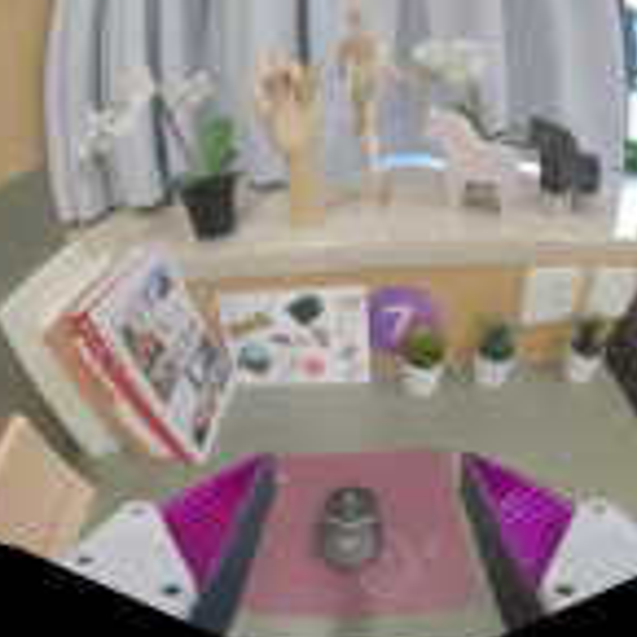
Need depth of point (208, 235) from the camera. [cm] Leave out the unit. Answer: 54.8
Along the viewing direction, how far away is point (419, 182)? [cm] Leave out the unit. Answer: 68.3
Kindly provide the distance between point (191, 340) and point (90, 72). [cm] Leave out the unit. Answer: 71.4
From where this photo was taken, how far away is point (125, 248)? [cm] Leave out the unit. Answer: 60.0
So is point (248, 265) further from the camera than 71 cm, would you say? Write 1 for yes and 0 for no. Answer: 0
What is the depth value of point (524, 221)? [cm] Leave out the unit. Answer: 48.2
